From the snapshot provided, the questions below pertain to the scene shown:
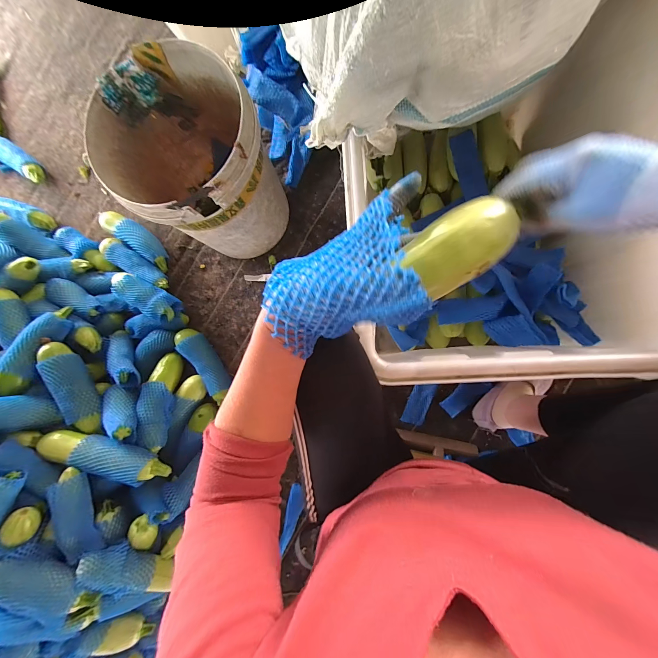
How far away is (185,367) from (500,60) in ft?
2.770

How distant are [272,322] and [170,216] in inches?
15.42

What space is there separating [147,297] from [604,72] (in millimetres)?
1045

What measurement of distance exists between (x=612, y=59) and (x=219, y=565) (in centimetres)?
85.5

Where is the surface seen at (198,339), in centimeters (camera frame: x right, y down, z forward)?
(-35.6, 2.7, 77.0)

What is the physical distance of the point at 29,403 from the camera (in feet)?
2.171

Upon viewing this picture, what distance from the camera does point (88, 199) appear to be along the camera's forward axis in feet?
2.955

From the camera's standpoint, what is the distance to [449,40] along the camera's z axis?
0.279m

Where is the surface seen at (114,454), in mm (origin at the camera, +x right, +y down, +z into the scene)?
(-478, 279, 631)

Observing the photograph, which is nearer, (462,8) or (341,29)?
(462,8)

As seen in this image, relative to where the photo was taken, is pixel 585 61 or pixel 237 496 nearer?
pixel 237 496

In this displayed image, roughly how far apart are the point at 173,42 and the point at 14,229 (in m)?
0.759

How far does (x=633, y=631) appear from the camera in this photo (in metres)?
0.140

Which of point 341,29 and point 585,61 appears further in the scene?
point 585,61

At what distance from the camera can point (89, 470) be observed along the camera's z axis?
24.15 inches

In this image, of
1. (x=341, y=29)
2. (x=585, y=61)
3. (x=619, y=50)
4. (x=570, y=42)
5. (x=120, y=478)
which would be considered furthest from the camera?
(x=120, y=478)

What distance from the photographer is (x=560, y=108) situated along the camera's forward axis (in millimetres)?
562

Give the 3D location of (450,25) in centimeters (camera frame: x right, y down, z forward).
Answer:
(11.8, -29.4, 27.4)

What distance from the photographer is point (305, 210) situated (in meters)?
0.806

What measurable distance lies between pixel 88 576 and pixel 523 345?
0.949 m

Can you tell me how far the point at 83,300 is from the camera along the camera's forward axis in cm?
78.6

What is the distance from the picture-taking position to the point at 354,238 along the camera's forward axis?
9.29 inches

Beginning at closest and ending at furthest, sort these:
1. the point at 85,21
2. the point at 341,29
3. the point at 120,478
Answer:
the point at 341,29, the point at 120,478, the point at 85,21
